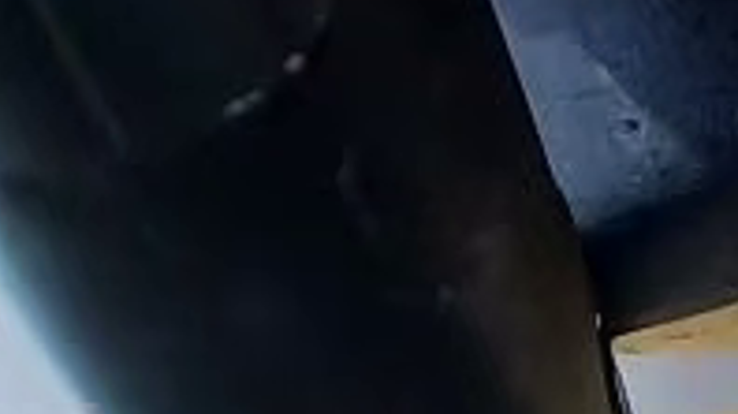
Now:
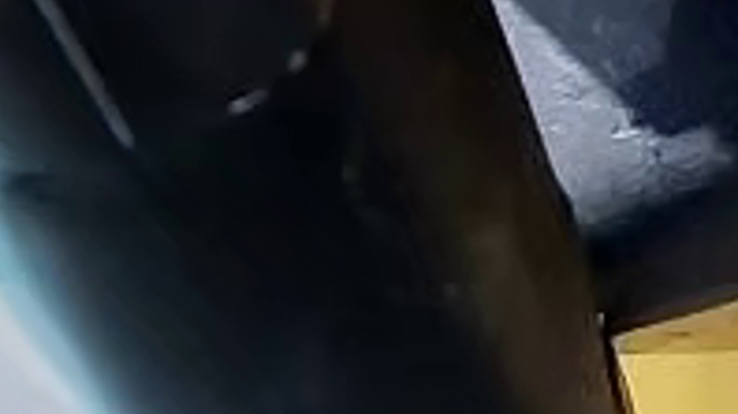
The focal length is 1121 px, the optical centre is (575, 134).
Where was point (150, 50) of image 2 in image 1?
on the gripper
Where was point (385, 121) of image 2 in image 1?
on the gripper
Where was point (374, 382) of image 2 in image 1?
on the gripper
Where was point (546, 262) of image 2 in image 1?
on the gripper
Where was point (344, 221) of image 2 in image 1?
on the gripper
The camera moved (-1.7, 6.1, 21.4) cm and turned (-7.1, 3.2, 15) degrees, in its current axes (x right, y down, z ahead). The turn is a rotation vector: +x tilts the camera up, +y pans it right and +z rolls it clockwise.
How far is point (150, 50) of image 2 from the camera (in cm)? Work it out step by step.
Match in image 1: it moves with the camera, so can't triangulate
Depth by eye ≈ 5.7 cm
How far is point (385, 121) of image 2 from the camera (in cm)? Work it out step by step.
Match in image 1: it moves with the camera, so can't triangulate
Depth by eye ≈ 6.4 cm
